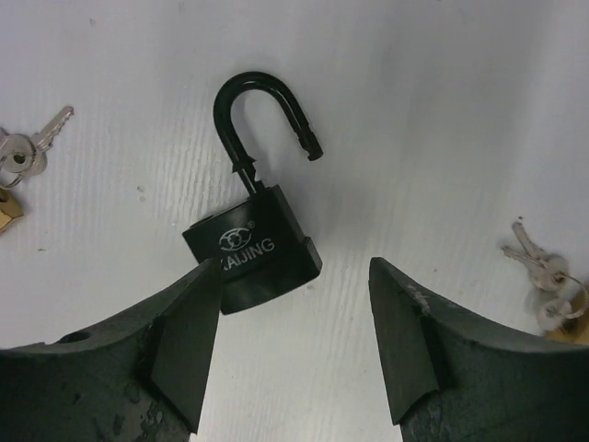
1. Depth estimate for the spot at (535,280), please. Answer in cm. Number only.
19.8
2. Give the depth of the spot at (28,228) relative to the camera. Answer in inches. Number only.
7.6
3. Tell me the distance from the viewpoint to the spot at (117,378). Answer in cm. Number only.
6.4
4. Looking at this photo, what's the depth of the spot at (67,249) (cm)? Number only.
19.6
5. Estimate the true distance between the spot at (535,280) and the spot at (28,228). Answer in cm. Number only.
28.0
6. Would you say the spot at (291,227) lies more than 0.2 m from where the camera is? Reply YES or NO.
NO
